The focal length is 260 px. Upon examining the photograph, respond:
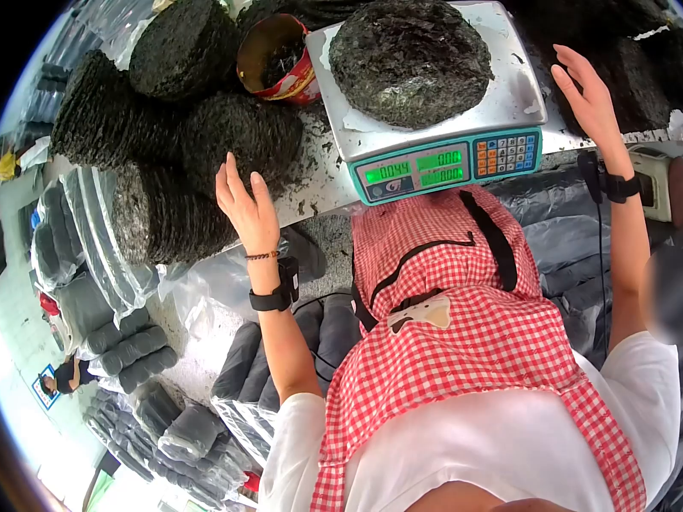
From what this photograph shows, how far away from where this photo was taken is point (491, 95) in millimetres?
275

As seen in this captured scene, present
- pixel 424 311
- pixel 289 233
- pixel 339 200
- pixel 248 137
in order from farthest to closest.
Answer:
pixel 289 233, pixel 339 200, pixel 248 137, pixel 424 311

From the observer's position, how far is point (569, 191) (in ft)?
2.795

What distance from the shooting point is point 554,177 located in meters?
0.864

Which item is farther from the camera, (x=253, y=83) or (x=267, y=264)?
(x=253, y=83)

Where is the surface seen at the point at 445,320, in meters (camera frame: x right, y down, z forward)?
(0.093, 0.059, 0.219)

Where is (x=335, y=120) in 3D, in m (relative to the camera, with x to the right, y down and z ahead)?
(-0.014, -0.194, 0.343)

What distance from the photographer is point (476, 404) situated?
155 mm

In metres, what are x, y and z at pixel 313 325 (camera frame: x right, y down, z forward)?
(-0.160, 0.377, 1.407)

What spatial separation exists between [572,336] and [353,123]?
90.5 cm

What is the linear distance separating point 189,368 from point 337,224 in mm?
2310

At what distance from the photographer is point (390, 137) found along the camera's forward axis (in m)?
0.332

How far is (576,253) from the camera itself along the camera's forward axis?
0.935m

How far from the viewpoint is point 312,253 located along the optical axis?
1287mm

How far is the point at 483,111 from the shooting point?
288 millimetres

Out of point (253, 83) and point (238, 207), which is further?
point (253, 83)

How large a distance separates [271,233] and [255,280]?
6.7cm

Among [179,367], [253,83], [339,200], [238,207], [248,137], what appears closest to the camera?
[238,207]

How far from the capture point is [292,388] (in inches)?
13.70

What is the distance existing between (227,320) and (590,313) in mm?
2121

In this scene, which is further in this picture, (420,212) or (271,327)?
(420,212)

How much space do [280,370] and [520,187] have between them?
1.182 meters

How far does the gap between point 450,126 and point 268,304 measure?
1.148 feet
